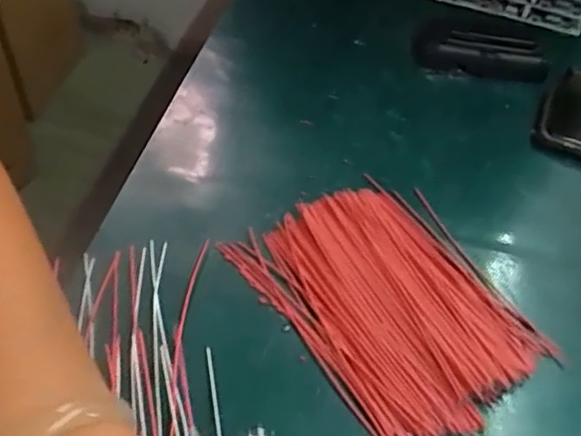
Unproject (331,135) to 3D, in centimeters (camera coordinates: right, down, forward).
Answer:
(3.0, -5.9, 45.9)

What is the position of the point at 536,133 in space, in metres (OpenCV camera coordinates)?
(0.180, -0.062, 0.468)

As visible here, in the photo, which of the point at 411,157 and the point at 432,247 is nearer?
the point at 432,247

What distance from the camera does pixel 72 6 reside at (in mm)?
1646

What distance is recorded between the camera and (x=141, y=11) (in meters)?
1.568

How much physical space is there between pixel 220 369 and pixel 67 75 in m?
1.619

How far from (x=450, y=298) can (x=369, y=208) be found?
0.074 metres

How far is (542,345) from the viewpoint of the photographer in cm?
35.9

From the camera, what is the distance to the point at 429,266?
1.238 feet

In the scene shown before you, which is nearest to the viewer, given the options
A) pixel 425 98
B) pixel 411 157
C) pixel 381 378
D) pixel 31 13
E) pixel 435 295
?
pixel 381 378

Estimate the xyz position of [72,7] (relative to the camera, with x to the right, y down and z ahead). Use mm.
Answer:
(-573, -553, 1654)

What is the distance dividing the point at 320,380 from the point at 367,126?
213mm

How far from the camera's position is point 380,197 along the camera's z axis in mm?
418

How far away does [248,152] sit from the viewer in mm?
446

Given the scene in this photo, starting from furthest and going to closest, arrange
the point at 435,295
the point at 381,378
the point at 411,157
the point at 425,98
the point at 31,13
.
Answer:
the point at 31,13 → the point at 425,98 → the point at 411,157 → the point at 435,295 → the point at 381,378

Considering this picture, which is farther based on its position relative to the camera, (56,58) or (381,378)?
(56,58)

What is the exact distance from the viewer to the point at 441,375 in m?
0.328

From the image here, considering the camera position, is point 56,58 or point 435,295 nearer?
point 435,295

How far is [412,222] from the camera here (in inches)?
15.88

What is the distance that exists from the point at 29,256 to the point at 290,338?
143 mm

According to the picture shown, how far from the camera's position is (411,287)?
36.5 cm

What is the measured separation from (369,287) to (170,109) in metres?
0.197

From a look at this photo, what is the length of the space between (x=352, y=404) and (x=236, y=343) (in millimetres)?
69
